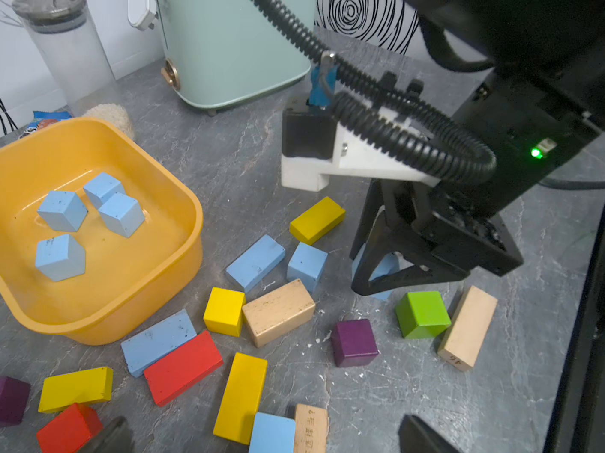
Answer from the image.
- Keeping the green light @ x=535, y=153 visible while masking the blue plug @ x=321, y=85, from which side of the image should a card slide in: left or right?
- Left.
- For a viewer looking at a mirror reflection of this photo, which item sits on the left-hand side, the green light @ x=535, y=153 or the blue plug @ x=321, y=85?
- The green light.
